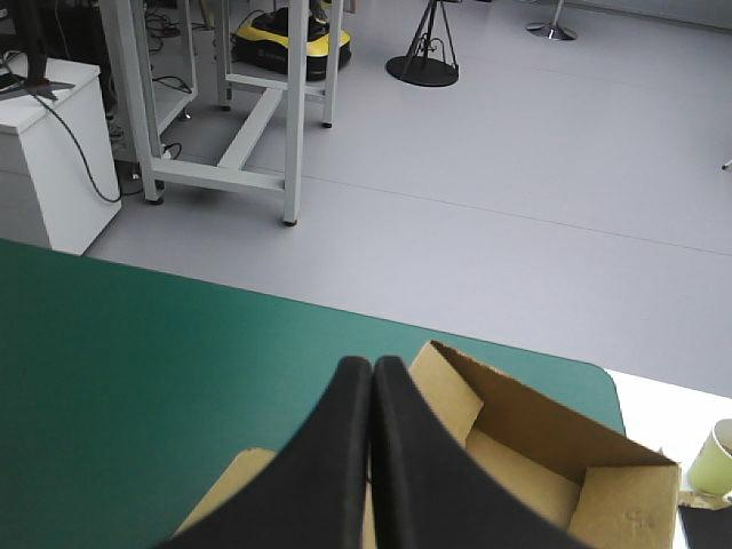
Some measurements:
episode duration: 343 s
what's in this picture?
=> An open cardboard box on a green tabletop with dark gripper fingers in front of it, and a grey floor behind with a metal frame, a white cabinet and a yellow and black machine.
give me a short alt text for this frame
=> Dark gripper fingers over an open cardboard box on a green table.
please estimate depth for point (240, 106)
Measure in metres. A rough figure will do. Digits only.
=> 2.4
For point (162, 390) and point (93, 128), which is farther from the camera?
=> point (93, 128)
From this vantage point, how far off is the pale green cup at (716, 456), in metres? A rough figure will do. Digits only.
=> 0.6
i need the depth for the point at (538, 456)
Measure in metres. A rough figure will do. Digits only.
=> 0.7
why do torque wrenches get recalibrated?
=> Their readings drift with use, so recalibrating keeps the applied torque accurate.
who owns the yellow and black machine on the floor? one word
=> Unknown
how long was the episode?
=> 343 s
